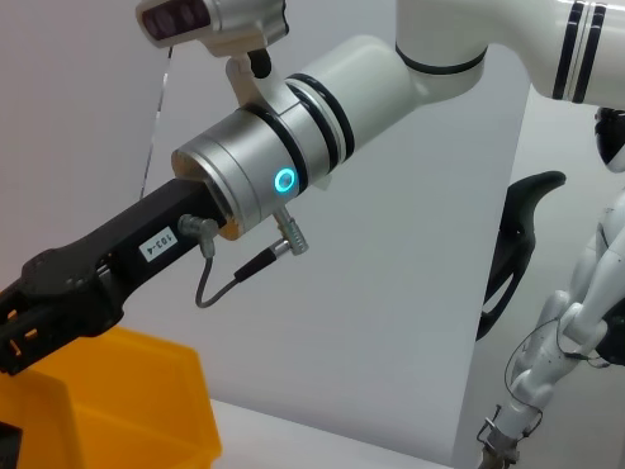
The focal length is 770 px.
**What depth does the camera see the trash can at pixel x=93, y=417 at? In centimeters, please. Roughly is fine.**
Approximately 54 centimeters.

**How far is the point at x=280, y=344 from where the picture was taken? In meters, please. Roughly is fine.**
Approximately 0.85 meters.

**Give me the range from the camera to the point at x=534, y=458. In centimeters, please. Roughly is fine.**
Approximately 251 centimeters.

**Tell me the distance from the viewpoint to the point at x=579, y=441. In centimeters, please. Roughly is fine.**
Approximately 248 centimeters.

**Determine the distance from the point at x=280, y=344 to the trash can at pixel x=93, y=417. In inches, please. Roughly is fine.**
Approximately 13 inches.

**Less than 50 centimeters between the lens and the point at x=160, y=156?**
No.

